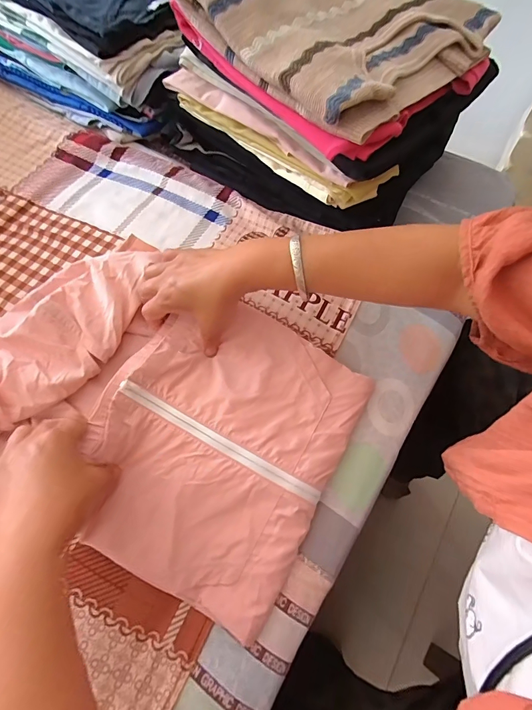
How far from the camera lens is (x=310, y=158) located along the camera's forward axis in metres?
0.425

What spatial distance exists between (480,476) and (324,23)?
0.507m

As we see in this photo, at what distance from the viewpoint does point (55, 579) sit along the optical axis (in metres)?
0.268

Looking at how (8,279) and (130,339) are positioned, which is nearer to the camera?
(130,339)

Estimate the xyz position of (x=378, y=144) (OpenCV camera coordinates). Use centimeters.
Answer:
(11.9, -22.3, 36.4)

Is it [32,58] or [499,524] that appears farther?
[32,58]

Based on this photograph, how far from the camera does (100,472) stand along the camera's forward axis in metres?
0.343

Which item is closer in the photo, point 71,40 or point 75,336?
point 75,336

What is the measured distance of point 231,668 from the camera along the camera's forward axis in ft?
1.203

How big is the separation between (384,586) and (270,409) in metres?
0.670

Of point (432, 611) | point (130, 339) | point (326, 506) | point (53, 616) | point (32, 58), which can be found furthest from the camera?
point (432, 611)

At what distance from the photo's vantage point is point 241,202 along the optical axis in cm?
52.2

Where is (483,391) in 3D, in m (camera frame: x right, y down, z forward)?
(0.299, 0.046, 0.499)

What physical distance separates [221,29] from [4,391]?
435 mm

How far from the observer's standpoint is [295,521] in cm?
37.9

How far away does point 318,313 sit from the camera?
1.513 ft

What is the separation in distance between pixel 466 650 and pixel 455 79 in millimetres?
570

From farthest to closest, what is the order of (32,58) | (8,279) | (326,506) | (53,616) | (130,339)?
1. (32,58)
2. (8,279)
3. (130,339)
4. (326,506)
5. (53,616)

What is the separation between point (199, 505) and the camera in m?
0.380

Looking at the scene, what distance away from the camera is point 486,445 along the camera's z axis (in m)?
0.338

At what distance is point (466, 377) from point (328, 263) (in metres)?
0.310

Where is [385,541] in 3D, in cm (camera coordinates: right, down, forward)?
(28.0, 41.6, 89.7)

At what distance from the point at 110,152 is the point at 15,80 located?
11.63 inches
